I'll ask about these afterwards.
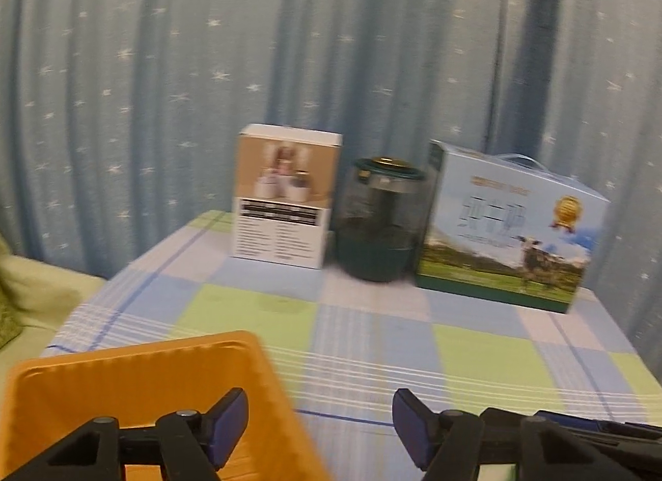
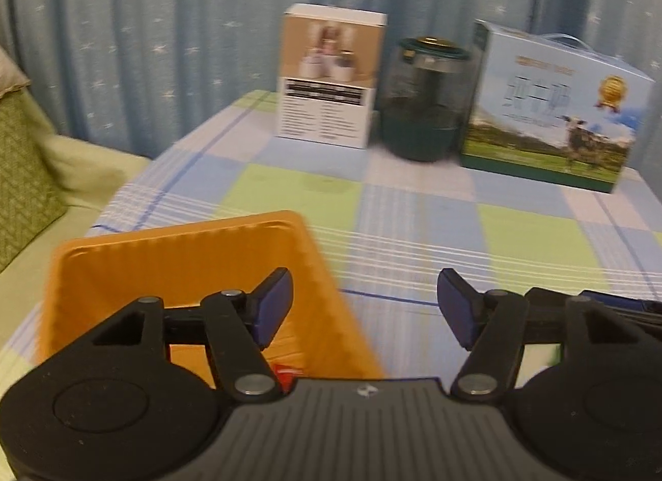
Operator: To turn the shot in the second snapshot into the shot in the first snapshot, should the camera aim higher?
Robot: yes
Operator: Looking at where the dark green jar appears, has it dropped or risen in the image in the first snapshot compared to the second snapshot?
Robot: dropped
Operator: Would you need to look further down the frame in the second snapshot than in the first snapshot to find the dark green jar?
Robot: no
